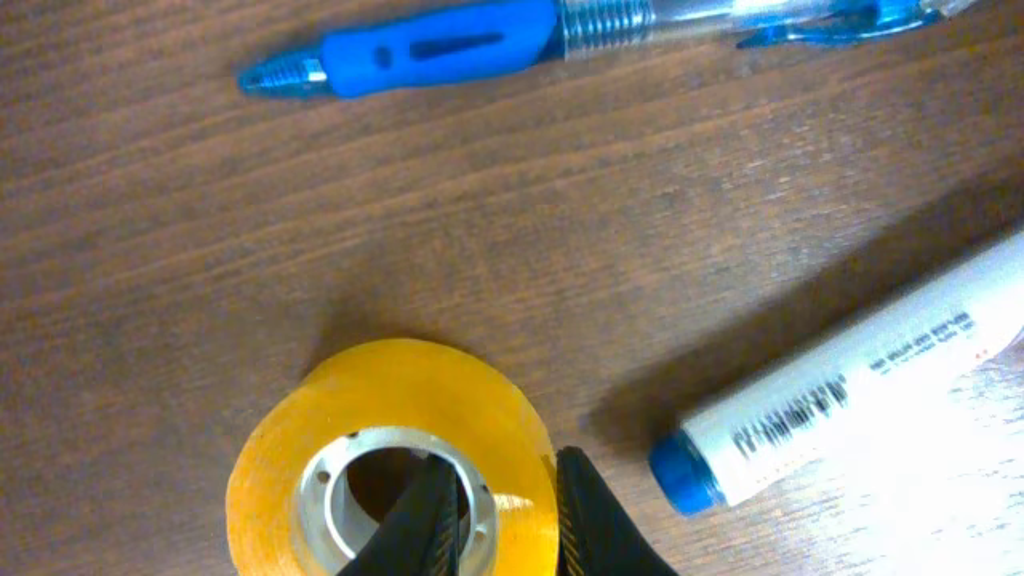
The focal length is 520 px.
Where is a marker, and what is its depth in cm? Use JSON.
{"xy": [922, 341], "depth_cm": 8.7}
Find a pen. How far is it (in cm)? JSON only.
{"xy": [477, 40], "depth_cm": 8.7}
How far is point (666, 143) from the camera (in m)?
0.100
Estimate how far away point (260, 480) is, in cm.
8.5
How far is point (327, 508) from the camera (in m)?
0.091
